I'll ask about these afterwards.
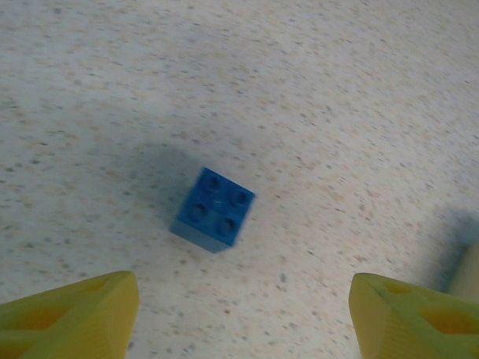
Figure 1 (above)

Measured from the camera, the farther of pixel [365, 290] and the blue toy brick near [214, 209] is the blue toy brick near [214, 209].
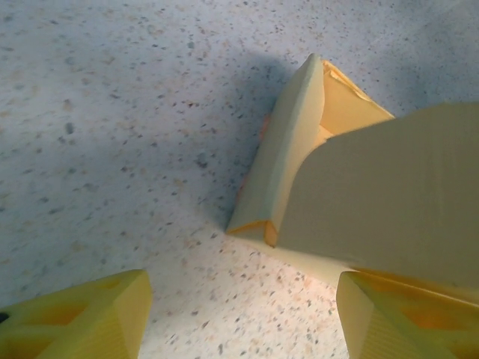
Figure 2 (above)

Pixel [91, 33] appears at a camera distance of 5.7 in.
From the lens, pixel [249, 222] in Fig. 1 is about 7.9 in away.
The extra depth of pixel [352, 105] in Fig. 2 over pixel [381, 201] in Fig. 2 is 3.9 in.
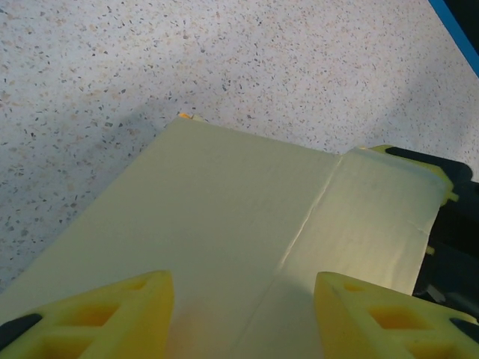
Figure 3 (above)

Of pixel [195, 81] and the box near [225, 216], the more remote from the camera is pixel [195, 81].
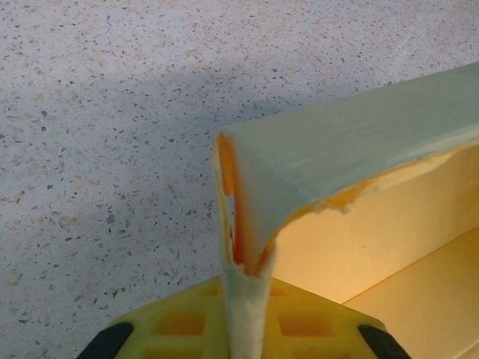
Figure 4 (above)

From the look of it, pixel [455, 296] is 6.4 in from the camera.
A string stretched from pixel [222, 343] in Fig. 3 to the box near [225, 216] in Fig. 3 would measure 1.9 in.
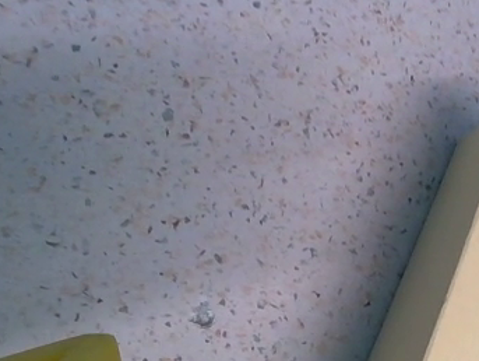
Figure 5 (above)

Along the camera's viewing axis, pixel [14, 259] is 6.8 in out.
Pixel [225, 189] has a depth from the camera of 7.9 in.
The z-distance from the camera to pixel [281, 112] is 8.4 in.
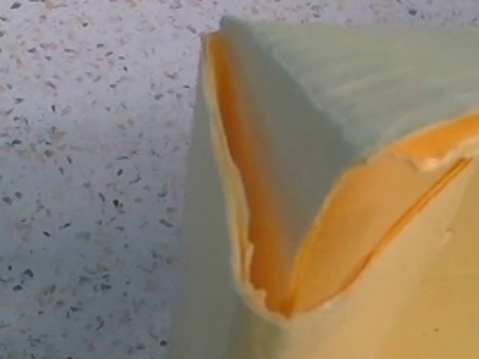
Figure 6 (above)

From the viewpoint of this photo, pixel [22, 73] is 8.1 in away.
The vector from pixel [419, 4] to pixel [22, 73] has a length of 5.9 in.
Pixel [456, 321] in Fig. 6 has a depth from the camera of 5.2 in.
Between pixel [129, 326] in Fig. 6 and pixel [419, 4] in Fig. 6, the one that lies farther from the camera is pixel [419, 4] in Fig. 6.
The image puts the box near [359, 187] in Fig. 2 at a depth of 3.6 in.
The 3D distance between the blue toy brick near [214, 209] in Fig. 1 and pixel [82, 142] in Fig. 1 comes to 3.7 in.
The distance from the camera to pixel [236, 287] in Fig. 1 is 7.3 in.
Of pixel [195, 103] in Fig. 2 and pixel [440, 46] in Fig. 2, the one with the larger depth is pixel [440, 46] in Fig. 2.
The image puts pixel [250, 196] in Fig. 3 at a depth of 5.1 in.
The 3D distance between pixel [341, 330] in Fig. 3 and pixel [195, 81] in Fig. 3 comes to 8.4 in.
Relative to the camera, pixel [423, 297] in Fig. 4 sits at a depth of 6.4 in.
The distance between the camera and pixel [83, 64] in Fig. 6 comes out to 8.4 in.
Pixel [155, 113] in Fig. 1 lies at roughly 8.0 in from the camera.
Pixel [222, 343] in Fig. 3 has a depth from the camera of 3.7 in.
